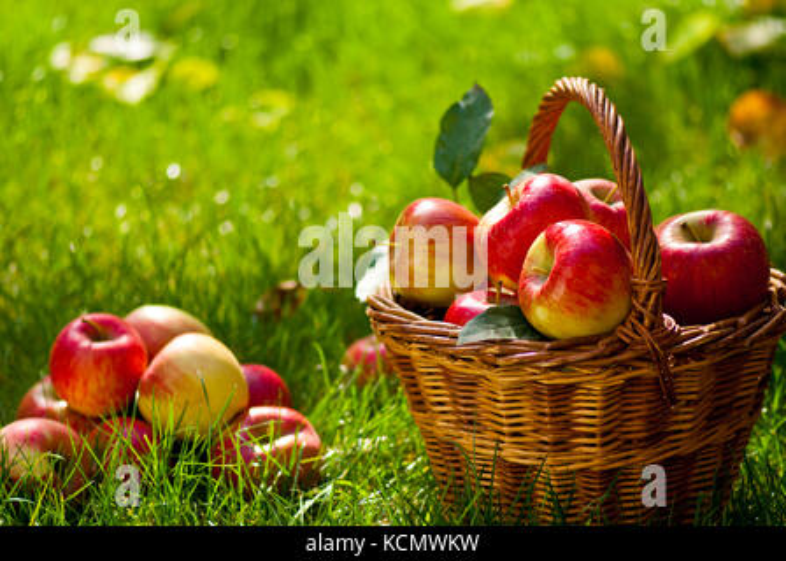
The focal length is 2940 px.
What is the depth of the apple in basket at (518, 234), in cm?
207.5
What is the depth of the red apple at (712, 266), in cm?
207.0
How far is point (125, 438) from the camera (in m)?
2.144
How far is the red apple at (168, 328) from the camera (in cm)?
223.7
